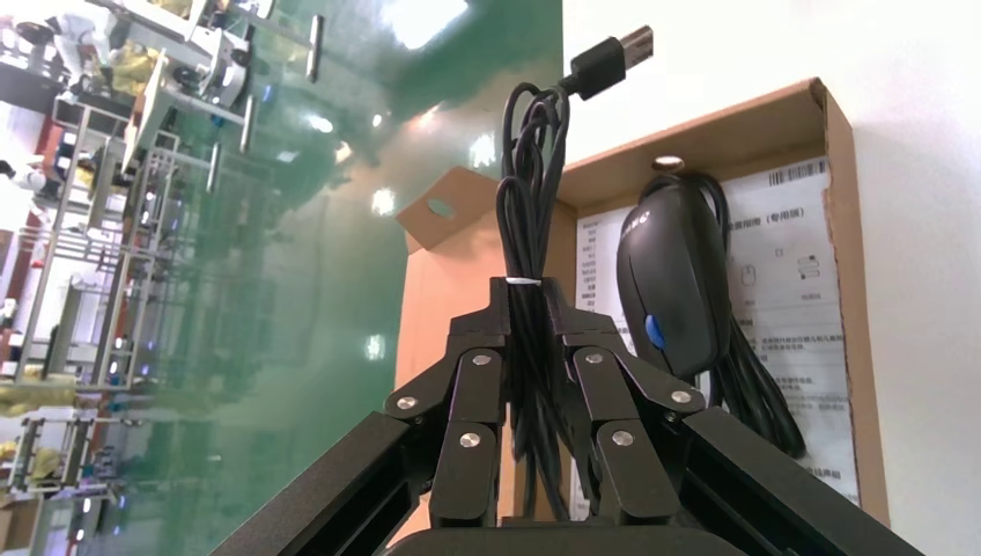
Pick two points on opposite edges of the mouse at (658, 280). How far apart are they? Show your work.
Actual span ~ 5.3 cm
Edges: (618, 284), (725, 274)
Apparent span = sqrt((725 - 618)**2 + (284 - 274)**2) = 107 px
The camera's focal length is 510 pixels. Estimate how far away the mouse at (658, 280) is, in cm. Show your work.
Depth = focal length * actual span / apparent span = 510 * 5.3 / 107 = 25.3 cm
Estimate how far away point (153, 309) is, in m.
4.47
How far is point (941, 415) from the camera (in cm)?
20.9
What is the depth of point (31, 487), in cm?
378.9
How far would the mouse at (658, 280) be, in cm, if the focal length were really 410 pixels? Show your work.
Depth = focal length * actual span / apparent span = 410 * 5.3 / 107 = 20.3 cm
